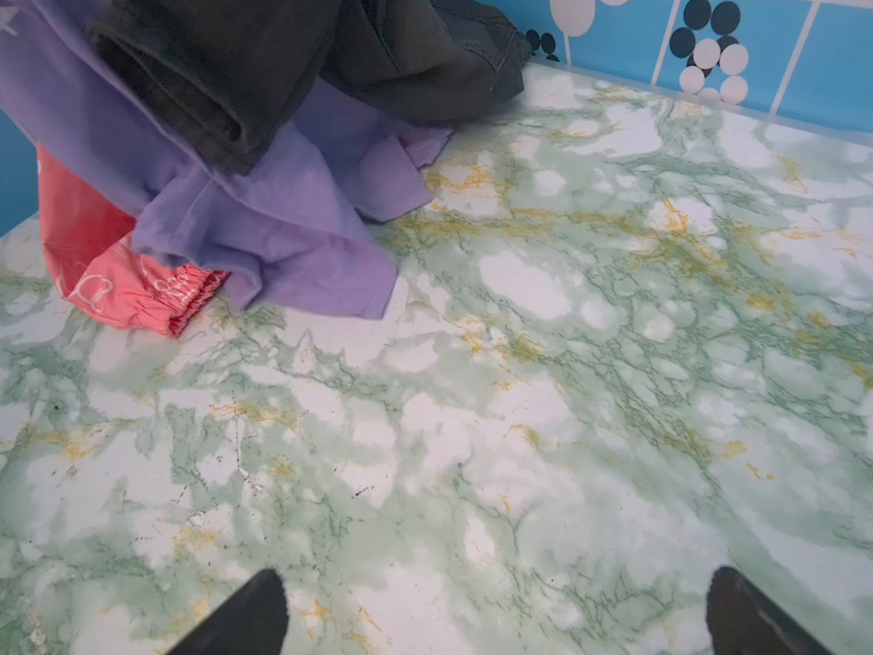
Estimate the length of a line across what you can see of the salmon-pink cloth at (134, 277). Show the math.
Actual span: about 14.4 cm
Opposite edges: (40, 214), (191, 316)
Span in the image = sqrt((191 - 40)^2 + (316 - 214)^2) = 182 px
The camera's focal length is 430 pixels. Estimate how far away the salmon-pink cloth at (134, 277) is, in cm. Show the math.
Depth = focal length * actual span / span in the image = 430 * 14.4 / 182 = 34.0 cm
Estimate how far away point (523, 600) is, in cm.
22.9
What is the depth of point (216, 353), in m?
0.349
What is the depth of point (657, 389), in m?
0.274
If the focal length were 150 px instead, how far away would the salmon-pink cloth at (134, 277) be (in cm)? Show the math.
Depth = focal length * actual span / span in the image = 150 * 14.4 / 182 = 11.9 cm
